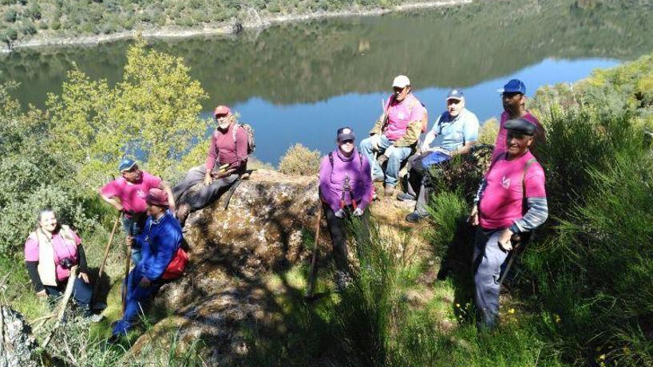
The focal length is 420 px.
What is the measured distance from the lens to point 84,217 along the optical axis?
791 centimetres

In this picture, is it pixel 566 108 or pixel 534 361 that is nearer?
pixel 534 361

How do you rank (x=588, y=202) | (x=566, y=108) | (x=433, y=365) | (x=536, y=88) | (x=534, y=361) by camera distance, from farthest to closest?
(x=536, y=88) → (x=566, y=108) → (x=588, y=202) → (x=534, y=361) → (x=433, y=365)

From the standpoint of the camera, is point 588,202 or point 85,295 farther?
point 85,295

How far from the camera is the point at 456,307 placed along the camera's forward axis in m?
3.63

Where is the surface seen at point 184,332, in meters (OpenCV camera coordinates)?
(-1.22, 1.29, 3.58)

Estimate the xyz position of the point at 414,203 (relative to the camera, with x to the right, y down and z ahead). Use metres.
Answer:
(1.19, 0.27, 5.62)

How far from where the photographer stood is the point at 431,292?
3.86 m

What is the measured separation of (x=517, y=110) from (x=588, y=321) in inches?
67.0

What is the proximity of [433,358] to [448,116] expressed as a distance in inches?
140

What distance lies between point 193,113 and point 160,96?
6.80 ft

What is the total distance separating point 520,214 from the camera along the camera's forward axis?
9.71 feet

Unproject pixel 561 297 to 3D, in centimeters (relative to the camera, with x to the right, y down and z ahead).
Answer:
(156, 76, 276)

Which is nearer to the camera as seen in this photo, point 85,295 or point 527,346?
point 527,346

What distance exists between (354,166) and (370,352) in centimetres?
216

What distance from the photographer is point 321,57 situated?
67.6 m

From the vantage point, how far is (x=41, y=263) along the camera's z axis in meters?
4.82

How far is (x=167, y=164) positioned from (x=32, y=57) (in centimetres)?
5741

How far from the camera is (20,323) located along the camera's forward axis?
1580 mm

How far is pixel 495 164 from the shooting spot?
3.04m

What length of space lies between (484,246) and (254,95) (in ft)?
171

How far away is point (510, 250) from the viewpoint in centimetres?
313

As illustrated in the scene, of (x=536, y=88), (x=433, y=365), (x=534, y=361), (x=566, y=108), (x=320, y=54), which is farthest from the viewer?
(x=320, y=54)
